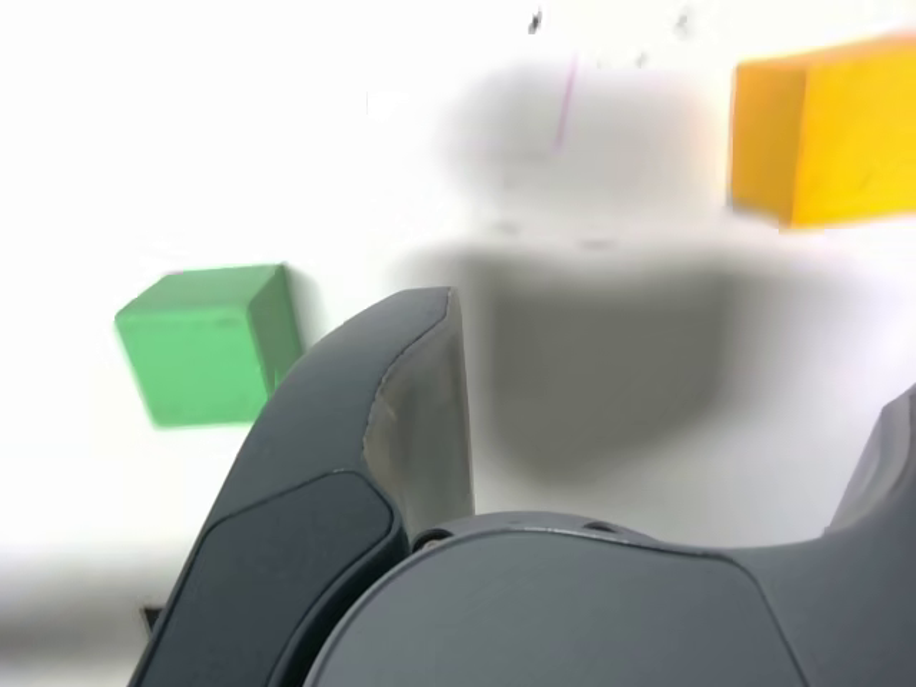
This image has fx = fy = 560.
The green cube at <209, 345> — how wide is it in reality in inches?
about 2.1 in
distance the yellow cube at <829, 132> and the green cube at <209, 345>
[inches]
about 6.8 in
